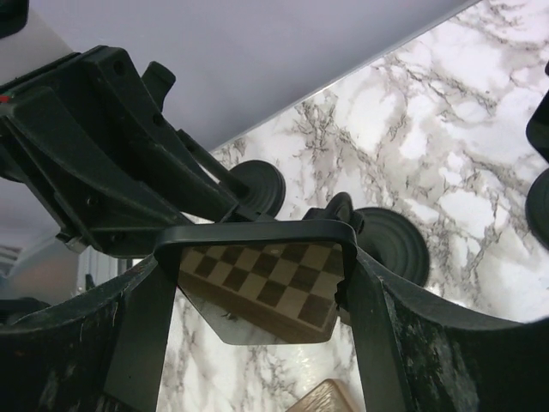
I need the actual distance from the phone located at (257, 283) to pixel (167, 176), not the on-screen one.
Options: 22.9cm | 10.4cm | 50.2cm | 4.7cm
10.4cm

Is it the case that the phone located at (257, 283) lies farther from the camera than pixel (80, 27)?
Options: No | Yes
No

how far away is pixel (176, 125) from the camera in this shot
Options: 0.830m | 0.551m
0.551m

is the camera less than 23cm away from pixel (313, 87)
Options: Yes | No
No

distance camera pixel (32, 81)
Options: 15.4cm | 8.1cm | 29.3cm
15.4cm

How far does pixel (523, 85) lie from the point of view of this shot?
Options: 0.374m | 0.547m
0.374m

